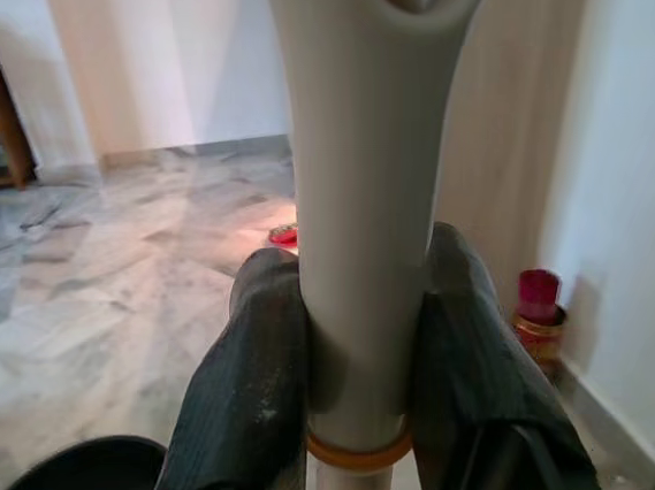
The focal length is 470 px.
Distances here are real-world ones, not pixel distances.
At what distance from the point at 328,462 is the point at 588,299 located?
3.258 feet

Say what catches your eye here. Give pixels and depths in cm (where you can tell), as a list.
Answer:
- light grey broom pole [364, 204]: 6.2 cm
- orange ring [358, 457]

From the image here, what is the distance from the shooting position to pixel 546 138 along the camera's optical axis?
0.953m

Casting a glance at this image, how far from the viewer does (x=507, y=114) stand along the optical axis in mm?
914

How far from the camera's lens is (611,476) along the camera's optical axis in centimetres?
88.7

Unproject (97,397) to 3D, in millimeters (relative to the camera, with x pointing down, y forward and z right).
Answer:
(368, 1121, -556)

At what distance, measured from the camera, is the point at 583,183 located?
91.5 centimetres

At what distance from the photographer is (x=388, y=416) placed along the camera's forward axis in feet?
0.271

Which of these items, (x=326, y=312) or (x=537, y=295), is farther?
(x=537, y=295)

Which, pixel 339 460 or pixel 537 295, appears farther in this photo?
pixel 537 295

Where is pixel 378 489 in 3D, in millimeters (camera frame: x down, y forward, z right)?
(54, 104, 11)

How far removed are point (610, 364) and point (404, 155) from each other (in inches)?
39.97

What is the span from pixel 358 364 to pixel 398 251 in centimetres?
2.0

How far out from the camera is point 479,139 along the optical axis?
92.9cm

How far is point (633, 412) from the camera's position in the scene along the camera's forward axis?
33.93 inches

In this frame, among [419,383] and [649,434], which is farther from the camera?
[649,434]

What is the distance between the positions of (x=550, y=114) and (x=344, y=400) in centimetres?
99.5

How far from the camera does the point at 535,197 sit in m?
1.018
